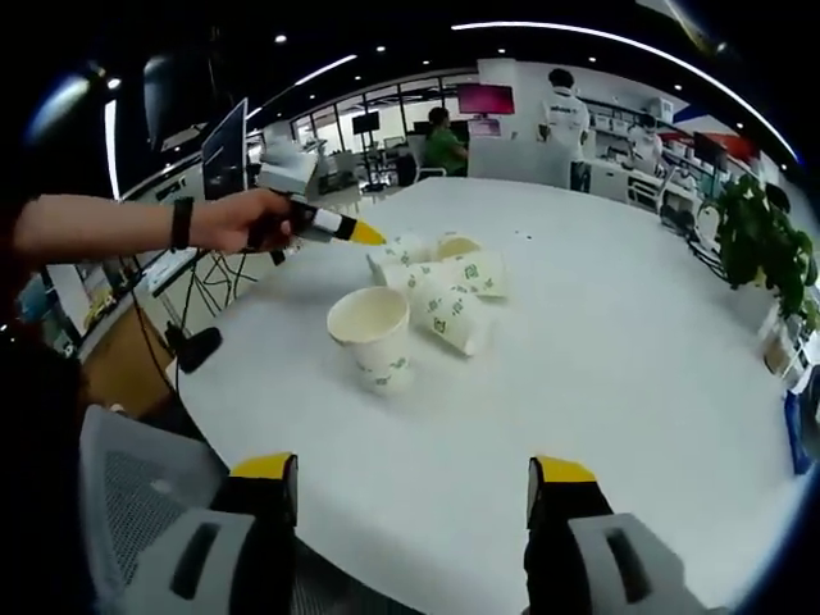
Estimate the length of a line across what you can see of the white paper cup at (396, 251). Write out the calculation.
Real size ≈ 9.4 cm
Opposite edges: (367, 258), (427, 245)
Size in pixels = √((427 - 367)² + (258 - 245)²) = 61 px
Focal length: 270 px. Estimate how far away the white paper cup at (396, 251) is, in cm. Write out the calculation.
Depth = focal length · real size / size in pixels = 270 · 9.4 / 61 = 41.6 cm
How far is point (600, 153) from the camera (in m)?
2.810
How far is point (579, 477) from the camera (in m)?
0.072
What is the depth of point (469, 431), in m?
0.227
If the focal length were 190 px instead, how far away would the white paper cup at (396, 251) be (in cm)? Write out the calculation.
Depth = focal length · real size / size in pixels = 190 · 9.4 / 61 = 29.3 cm
